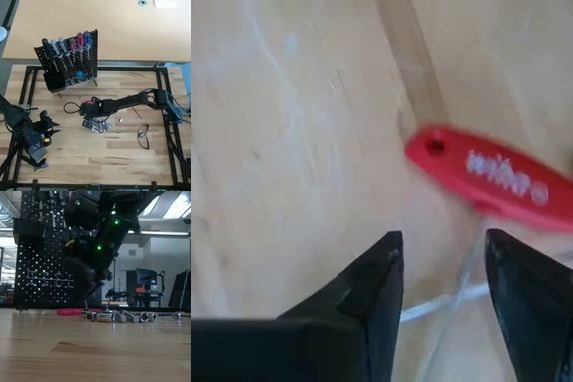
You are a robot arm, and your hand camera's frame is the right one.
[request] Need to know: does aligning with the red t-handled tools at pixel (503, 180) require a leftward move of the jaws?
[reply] No
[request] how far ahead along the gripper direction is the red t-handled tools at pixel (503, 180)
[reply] Approx. 2.5 cm.
